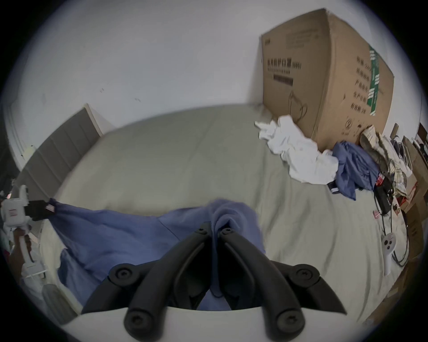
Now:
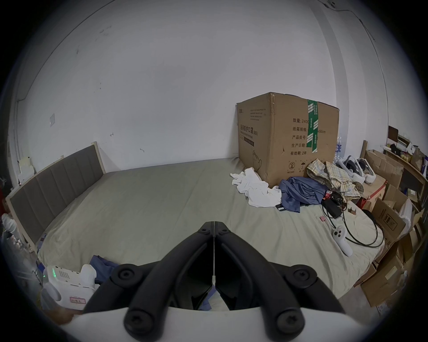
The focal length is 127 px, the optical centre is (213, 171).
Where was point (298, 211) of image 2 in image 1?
[354, 198]
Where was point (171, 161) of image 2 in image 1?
[174, 109]
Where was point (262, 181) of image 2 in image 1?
[307, 139]
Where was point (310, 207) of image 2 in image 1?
[363, 194]
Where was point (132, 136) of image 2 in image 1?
[124, 86]
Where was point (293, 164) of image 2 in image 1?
[350, 123]
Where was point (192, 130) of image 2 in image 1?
[201, 66]
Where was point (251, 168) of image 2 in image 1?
[289, 117]
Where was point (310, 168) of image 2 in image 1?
[366, 136]
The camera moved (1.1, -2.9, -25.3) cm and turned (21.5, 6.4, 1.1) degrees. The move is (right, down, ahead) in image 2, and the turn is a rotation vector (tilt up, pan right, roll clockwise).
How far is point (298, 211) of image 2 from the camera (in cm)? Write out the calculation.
Match in image 1: (354, 198)
Lens distortion: too large to triangulate
Depth by eye ≈ 45.7 cm
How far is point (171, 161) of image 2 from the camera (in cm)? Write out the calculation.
Match in image 1: (174, 109)
Lens distortion: too large to triangulate
Depth by eye ≈ 116.8 cm
